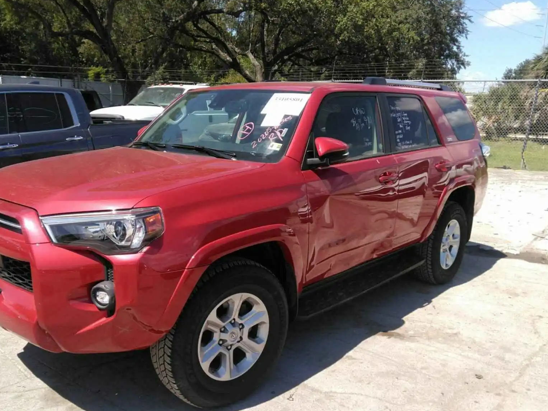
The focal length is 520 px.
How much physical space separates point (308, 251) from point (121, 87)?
23999 mm

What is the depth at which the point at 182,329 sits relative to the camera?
8.86ft

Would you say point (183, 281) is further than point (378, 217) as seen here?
No

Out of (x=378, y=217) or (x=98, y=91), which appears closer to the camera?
(x=378, y=217)

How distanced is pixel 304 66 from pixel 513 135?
13.5 m

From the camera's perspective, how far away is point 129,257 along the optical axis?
97.7 inches

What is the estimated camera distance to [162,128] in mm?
4190

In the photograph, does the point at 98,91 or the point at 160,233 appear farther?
the point at 98,91

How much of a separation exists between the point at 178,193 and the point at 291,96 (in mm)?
1414

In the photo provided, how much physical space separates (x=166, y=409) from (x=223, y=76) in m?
35.8

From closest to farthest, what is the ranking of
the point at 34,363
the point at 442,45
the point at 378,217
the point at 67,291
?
the point at 67,291
the point at 34,363
the point at 378,217
the point at 442,45

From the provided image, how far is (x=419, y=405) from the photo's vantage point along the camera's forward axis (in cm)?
320

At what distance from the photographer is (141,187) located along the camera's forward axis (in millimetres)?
2718

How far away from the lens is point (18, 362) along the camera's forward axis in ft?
11.2

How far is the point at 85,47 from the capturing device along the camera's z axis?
33175 millimetres

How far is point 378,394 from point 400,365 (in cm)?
45

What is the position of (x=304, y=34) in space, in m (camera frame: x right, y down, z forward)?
(1.43, -7.97, 24.38)

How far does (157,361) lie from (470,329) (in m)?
2.77

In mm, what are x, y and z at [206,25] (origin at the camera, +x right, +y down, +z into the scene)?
(-3883, -10330, 29740)

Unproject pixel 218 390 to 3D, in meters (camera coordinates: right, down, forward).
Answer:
(-0.32, 1.06, 2.93)

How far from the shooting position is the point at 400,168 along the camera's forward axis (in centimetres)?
431

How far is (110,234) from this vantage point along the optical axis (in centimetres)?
252

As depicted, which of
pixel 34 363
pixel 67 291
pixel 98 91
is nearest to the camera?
pixel 67 291
